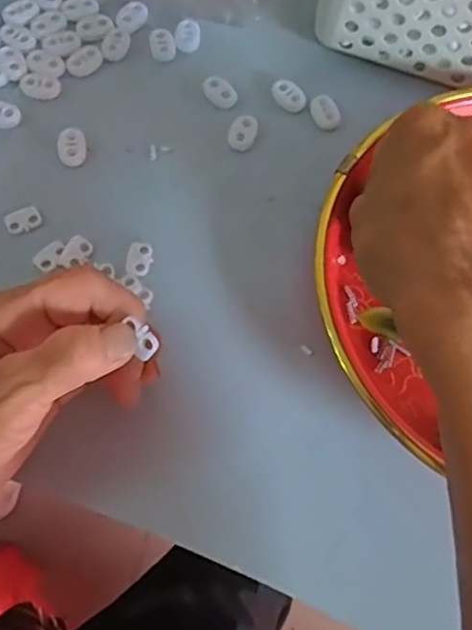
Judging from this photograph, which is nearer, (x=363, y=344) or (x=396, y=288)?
(x=396, y=288)

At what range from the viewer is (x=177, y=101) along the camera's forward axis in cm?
35.6

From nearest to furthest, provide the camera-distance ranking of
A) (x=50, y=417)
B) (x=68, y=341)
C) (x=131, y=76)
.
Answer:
(x=68, y=341) < (x=50, y=417) < (x=131, y=76)

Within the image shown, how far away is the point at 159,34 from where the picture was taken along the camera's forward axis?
369mm

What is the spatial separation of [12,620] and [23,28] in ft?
1.28

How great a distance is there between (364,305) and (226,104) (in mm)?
141

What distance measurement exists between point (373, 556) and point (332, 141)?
223 millimetres

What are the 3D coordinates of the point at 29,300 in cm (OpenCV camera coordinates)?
(-8.2, -0.6, 24.4)

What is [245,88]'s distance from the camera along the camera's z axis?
363 mm

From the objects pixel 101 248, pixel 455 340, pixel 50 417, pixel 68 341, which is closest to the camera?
pixel 455 340

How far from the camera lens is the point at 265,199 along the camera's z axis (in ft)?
1.12

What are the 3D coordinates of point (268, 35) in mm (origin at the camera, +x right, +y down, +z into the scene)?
(20, -167, 373)

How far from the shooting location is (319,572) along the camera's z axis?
28.4cm

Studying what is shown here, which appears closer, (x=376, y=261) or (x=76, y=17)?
(x=376, y=261)

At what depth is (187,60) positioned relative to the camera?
36.7 cm

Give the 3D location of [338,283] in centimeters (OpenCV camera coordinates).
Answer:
(5.2, -1.6, 32.1)

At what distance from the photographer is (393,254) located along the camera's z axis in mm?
232

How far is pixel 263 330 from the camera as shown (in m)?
0.32

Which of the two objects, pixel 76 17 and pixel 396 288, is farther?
pixel 76 17

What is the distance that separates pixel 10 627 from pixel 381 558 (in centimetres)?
28.8

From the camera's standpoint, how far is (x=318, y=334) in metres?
0.32

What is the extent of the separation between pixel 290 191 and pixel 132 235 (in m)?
0.09

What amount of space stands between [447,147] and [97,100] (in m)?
0.20
